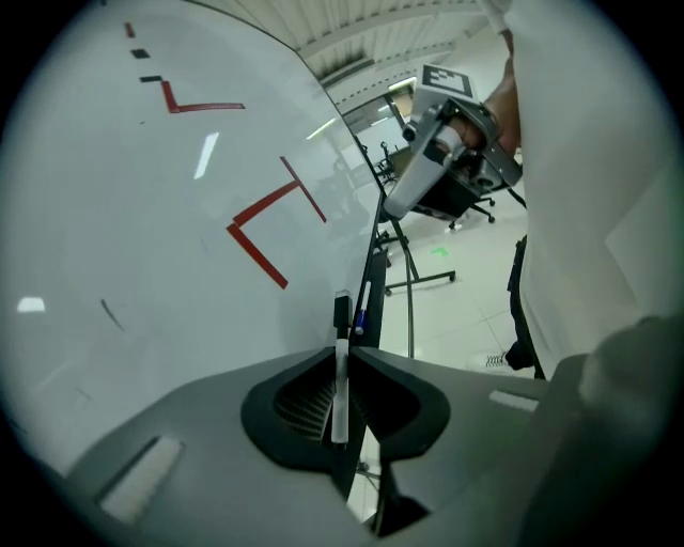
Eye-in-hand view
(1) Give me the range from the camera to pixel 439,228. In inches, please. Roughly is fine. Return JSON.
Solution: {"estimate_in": 69}
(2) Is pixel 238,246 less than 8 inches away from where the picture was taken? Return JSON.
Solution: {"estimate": true}
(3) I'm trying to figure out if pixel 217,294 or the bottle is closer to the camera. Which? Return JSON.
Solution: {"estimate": null}
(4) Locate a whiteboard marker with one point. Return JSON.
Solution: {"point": [341, 376]}
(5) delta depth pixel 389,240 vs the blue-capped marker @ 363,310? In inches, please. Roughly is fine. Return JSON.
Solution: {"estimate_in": 69}
